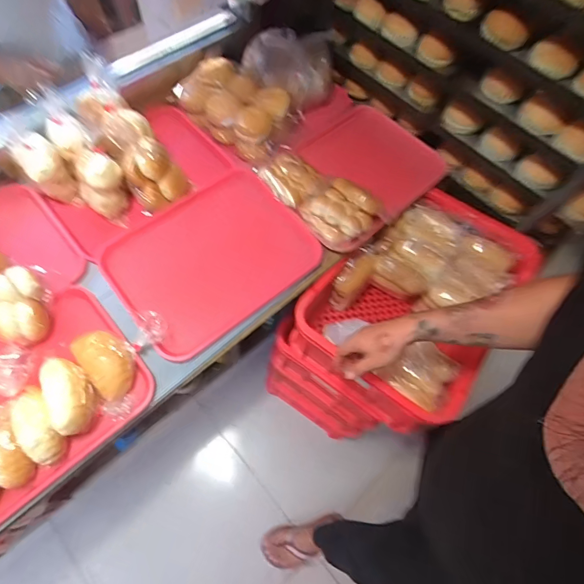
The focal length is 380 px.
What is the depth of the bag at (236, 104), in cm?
93.9
